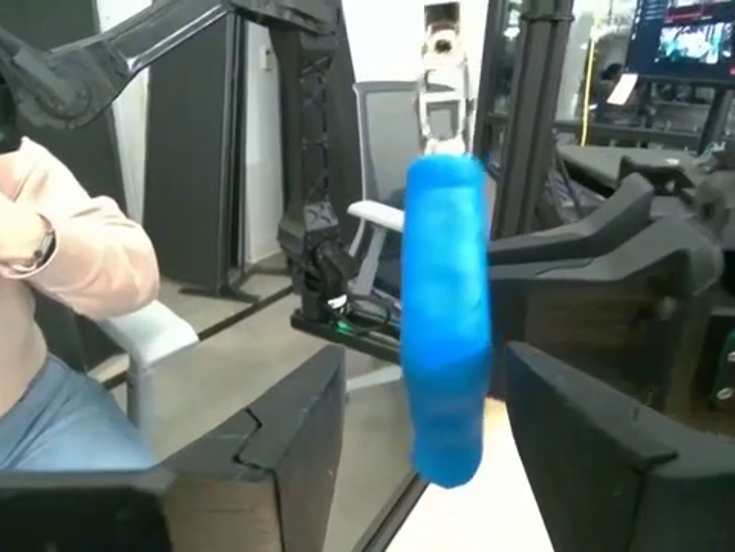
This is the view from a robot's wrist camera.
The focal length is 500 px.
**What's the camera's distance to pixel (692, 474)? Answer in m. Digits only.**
0.052

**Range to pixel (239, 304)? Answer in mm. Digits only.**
2687

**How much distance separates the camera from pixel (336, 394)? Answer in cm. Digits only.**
8.9

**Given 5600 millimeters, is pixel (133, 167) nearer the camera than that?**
yep

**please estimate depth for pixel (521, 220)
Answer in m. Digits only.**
0.486

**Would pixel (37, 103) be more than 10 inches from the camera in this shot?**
yep

